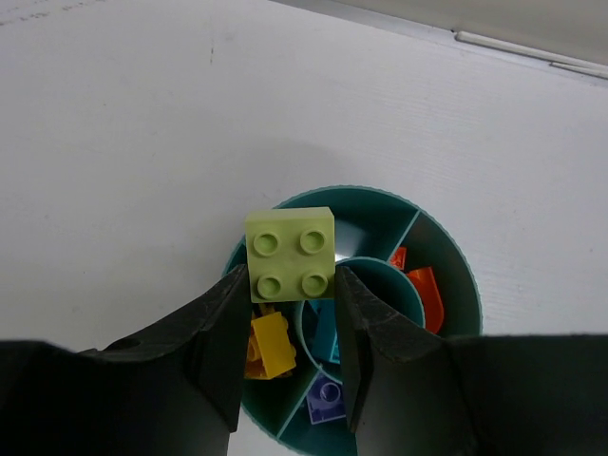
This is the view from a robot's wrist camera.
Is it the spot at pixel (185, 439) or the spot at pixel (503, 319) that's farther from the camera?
The spot at pixel (503, 319)
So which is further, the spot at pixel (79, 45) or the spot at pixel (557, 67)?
The spot at pixel (557, 67)
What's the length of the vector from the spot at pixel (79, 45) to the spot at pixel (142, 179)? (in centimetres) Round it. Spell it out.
Thirteen centimetres
